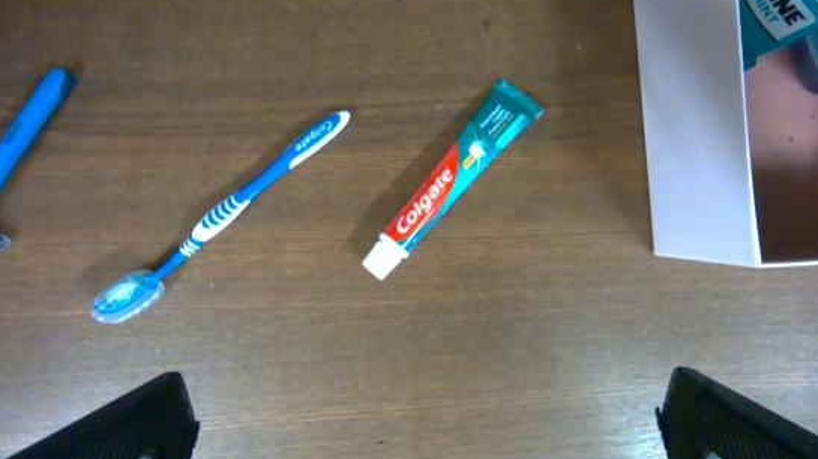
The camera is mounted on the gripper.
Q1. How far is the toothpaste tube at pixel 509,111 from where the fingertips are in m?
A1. 0.235

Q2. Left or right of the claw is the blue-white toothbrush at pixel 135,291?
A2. left

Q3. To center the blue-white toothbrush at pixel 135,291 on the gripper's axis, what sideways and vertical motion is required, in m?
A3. left: 0.171, down: 0.087

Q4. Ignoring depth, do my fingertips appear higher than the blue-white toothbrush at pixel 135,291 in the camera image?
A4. no

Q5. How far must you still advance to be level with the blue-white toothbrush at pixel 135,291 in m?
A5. 0.164

